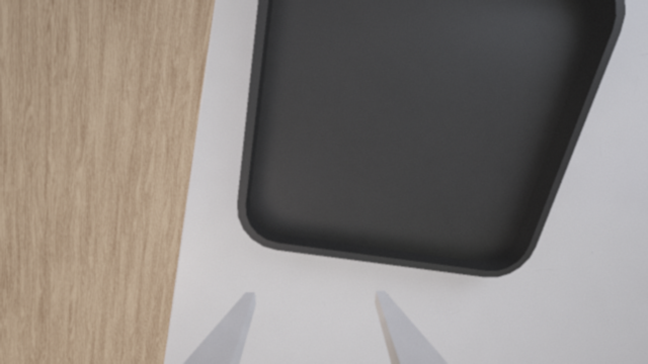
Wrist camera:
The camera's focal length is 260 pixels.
[INFO] further back: the tray @ column 417, row 125 or point column 338, row 297: Point column 338, row 297.
[INFO] deeper object, point column 160, row 141 vs point column 627, row 246: Point column 160, row 141.
[INFO] distance between the tray @ column 417, row 125 and point column 338, row 297: 16.8 cm.
[INFO] camera range to point column 34, row 218: 84.5 cm.
[INFO] 3D distance between point column 34, row 218 and point column 627, row 246: 136.3 cm.
[INFO] camera range to point column 536, row 23: 19.4 cm.
[INFO] point column 223, row 216 distance from lens: 21.9 cm.
